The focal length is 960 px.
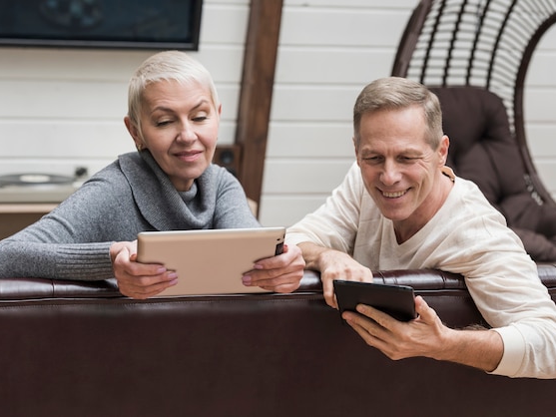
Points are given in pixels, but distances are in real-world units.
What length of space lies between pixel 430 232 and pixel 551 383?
0.43 meters

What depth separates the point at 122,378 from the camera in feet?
6.27

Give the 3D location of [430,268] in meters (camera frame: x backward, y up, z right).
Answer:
(-2.12, -0.13, 0.34)

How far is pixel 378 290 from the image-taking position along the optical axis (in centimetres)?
182

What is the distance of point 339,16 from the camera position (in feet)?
13.9

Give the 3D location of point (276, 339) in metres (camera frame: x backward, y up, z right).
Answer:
(-1.98, -0.27, 0.00)

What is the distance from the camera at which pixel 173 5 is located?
159 inches

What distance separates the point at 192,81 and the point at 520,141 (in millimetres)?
2272

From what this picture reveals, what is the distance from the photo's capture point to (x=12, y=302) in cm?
182

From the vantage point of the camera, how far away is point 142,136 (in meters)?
2.29

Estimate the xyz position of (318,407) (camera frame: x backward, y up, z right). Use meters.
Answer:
(-2.05, -0.42, 0.09)

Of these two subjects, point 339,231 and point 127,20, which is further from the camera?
point 127,20

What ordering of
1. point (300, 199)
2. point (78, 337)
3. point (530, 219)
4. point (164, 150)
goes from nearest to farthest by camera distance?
point (78, 337), point (164, 150), point (530, 219), point (300, 199)

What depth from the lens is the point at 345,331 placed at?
2008 mm

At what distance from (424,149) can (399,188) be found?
10cm

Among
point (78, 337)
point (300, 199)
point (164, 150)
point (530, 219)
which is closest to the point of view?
point (78, 337)

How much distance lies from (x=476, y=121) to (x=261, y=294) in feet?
7.32

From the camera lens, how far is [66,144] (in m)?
4.12

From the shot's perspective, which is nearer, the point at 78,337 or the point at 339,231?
the point at 78,337

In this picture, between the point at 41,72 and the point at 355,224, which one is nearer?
the point at 355,224

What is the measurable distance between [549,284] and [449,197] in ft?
1.00

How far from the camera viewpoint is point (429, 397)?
210cm

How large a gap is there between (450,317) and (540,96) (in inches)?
114
